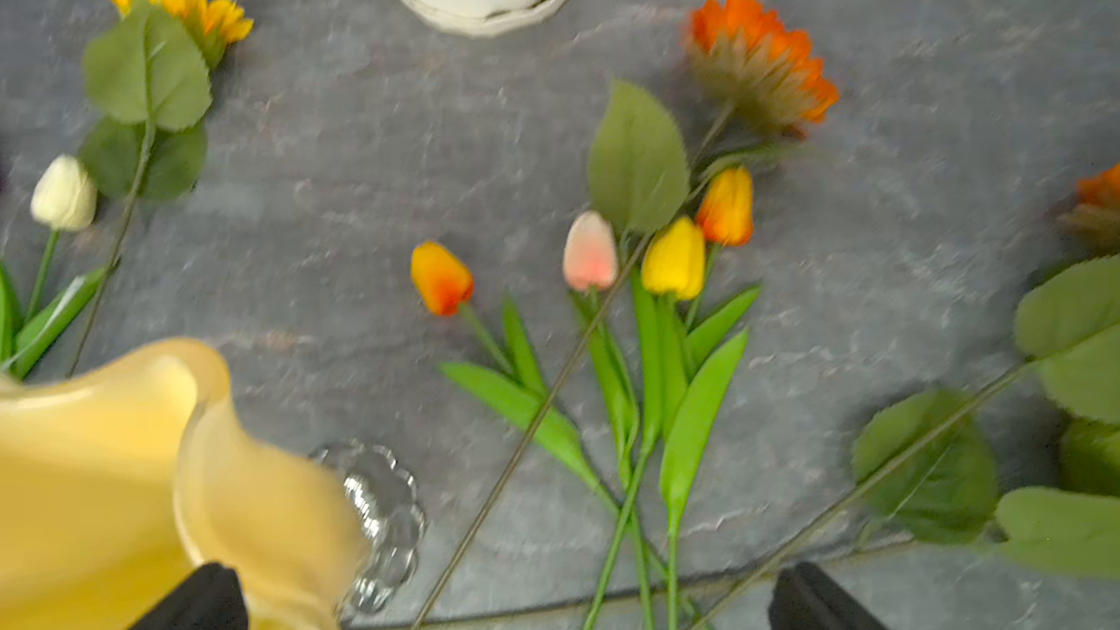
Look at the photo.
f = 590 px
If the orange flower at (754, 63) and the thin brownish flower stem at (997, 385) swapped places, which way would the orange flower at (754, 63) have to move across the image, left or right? Right
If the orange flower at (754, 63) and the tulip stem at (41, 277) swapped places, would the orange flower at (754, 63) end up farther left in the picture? Yes
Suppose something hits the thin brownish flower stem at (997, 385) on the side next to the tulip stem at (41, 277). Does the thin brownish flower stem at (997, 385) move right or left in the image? Right
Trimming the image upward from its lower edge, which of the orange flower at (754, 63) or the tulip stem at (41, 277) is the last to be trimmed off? The orange flower
